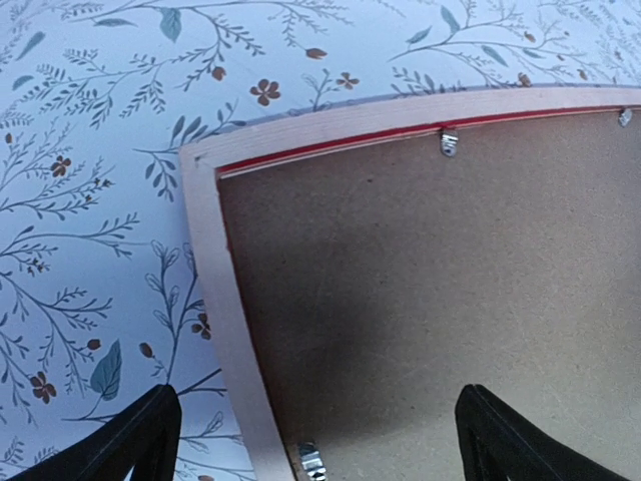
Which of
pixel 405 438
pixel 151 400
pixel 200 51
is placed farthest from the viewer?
pixel 200 51

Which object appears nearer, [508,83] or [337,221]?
[337,221]

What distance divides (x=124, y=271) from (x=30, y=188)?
0.09 meters

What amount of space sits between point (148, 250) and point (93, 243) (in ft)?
0.11

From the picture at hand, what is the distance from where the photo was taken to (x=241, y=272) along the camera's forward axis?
5.58 inches

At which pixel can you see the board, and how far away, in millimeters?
(431, 261), 147 millimeters

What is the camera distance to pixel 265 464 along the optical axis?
0.389ft

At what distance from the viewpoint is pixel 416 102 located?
15.4 cm

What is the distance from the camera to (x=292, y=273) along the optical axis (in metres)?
0.14

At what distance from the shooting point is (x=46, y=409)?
0.430 ft

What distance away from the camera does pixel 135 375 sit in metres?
0.14

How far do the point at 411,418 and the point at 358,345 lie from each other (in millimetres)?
42

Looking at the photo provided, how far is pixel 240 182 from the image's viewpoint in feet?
0.49

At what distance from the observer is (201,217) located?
137 mm

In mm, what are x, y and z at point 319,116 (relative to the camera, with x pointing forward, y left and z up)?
(149, -1, 54)

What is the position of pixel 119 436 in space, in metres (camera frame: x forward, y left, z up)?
(0.061, 0.046, -0.047)

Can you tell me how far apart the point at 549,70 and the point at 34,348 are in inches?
15.08

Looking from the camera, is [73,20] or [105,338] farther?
[73,20]
